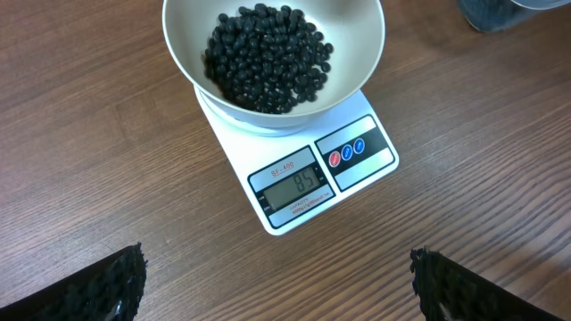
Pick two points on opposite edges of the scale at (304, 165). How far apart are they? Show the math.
Physical span ≈ 15.0 cm
Edges: (232, 164), (362, 93)
Span in the image = √((362 - 232)² + (164 - 93)²) = 148 px
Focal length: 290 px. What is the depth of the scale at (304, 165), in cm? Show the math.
Depth = focal length × physical span / span in the image = 290 × 15.0 / 148 = 29.4 cm
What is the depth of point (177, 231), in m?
0.270
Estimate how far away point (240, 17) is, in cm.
27.8
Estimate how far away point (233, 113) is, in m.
0.207
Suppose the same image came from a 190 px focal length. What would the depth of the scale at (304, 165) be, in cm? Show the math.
Depth = focal length × physical span / span in the image = 190 × 15.0 / 148 = 19.3 cm
